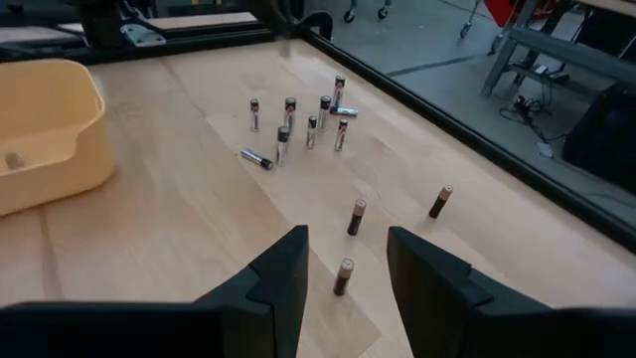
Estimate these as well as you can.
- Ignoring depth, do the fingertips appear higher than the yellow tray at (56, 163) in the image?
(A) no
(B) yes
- A
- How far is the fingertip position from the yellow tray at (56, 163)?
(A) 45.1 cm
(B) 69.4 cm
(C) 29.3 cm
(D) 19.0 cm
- C
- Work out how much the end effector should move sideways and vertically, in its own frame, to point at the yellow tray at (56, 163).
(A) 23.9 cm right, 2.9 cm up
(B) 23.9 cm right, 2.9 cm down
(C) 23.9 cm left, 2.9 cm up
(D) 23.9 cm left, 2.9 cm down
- D
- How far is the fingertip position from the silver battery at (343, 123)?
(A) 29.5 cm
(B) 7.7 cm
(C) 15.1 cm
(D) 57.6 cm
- A
